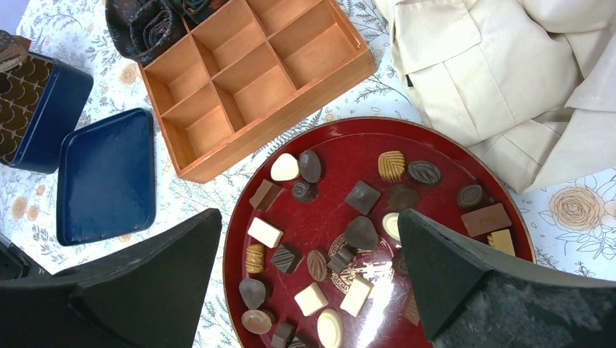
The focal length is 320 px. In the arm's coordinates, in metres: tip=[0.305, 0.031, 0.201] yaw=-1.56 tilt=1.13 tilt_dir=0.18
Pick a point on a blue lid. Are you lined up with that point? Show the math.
Blue lid: at (105, 210)
Spot straight below the gripper: (369, 232)
Error right in the image: about -0.391 m
Error up in the image: about 0.040 m
Image right, in the arm's axes = (cos(yaw), sin(yaw)) = (cos(-1.56), sin(-1.56)) = (0.011, -1.000)
Image up, in the arm's axes = (-sin(yaw), cos(yaw)) = (1.000, 0.011)
Move = error right * image right + error up * image up = -0.391 * (0.011, -1.000) + 0.040 * (1.000, 0.011) = (0.036, 0.391) m
Goal = tip + move = (0.305, 0.031) + (0.036, 0.391) = (0.341, 0.422) m
Distance to move = sqrt(0.036^2 + 0.391^2) = 0.393 m
Lined up (within 0.02 m)? 0.393 >= 0.02, so no
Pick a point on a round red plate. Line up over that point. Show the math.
Round red plate: at (349, 141)
Spot straight below the gripper: (369, 232)
Error right in the image: about -0.020 m
Error up in the image: about 0.100 m
Image right, in the arm's axes = (cos(yaw), sin(yaw)) = (cos(-1.56), sin(-1.56)) = (0.011, -1.000)
Image up, in the arm's axes = (-sin(yaw), cos(yaw)) = (1.000, 0.011)
Move = error right * image right + error up * image up = -0.020 * (0.011, -1.000) + 0.100 * (1.000, 0.011) = (0.100, 0.021) m
Goal = tip + move = (0.305, 0.031) + (0.100, 0.021) = (0.405, 0.052) m
Distance to move = sqrt(0.100^2 + 0.021^2) = 0.102 m
Lined up before the move (within 0.02 m)? 0.102 >= 0.02, so no
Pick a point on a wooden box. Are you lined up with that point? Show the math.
Wooden box: at (270, 59)
Spot straight below the gripper: (369, 232)
Error right in the image: about -0.114 m
Error up in the image: about 0.215 m
Image right, in the arm's axes = (cos(yaw), sin(yaw)) = (cos(-1.56), sin(-1.56)) = (0.011, -1.000)
Image up, in the arm's axes = (-sin(yaw), cos(yaw)) = (1.000, 0.011)
Move = error right * image right + error up * image up = -0.114 * (0.011, -1.000) + 0.215 * (1.000, 0.011) = (0.214, 0.116) m
Goal = tip + move = (0.305, 0.031) + (0.214, 0.116) = (0.519, 0.147) m
Distance to move = sqrt(0.214^2 + 0.116^2) = 0.243 m
Lined up (within 0.02 m)? 0.243 >= 0.02, so no
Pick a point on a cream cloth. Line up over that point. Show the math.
Cream cloth: at (497, 72)
Spot straight below the gripper: (369, 232)
Error right in the image: about 0.125 m
Error up in the image: about 0.140 m
Image right, in the arm's axes = (cos(yaw), sin(yaw)) = (cos(-1.56), sin(-1.56)) = (0.011, -1.000)
Image up, in the arm's axes = (-sin(yaw), cos(yaw)) = (1.000, 0.011)
Move = error right * image right + error up * image up = 0.125 * (0.011, -1.000) + 0.140 * (1.000, 0.011) = (0.141, -0.123) m
Goal = tip + move = (0.305, 0.031) + (0.141, -0.123) = (0.446, -0.092) m
Distance to move = sqrt(0.141^2 + (-0.123)^2) = 0.187 m
Lined up before the move (within 0.02 m)? 0.187 >= 0.02, so no
